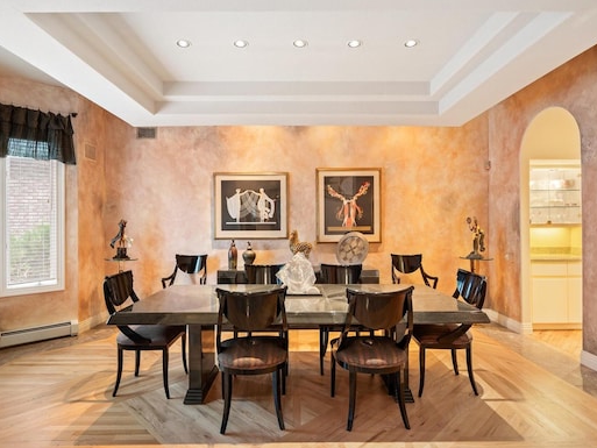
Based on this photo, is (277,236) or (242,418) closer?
(242,418)

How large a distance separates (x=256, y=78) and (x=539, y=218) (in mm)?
3996

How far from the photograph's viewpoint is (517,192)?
445cm

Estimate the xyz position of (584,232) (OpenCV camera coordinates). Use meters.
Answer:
(2.71, 0.08, 3.45)

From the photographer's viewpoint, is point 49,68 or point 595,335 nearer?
point 49,68

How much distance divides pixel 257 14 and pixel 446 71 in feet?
6.46

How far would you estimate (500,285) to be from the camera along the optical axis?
189 inches

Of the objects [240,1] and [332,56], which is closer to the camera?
[240,1]

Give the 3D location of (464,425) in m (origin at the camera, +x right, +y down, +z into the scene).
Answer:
(1.11, 1.34, 2.42)

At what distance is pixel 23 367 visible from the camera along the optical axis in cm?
339

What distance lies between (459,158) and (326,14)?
3255mm

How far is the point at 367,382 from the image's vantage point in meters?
3.07

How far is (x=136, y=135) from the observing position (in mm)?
5071

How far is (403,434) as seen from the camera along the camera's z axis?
91.0 inches

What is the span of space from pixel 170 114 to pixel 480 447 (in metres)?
4.10

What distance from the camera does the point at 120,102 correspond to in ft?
11.9

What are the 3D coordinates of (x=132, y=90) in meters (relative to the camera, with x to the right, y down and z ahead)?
(-1.62, -1.30, 3.45)

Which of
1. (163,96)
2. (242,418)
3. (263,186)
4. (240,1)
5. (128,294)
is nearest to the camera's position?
(240,1)

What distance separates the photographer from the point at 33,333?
4.06 m

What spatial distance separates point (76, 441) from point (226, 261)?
119 inches

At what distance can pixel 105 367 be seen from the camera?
3371 mm

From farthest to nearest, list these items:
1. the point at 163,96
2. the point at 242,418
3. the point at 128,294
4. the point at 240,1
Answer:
the point at 163,96 > the point at 128,294 > the point at 242,418 > the point at 240,1

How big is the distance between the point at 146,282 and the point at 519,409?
4.58m
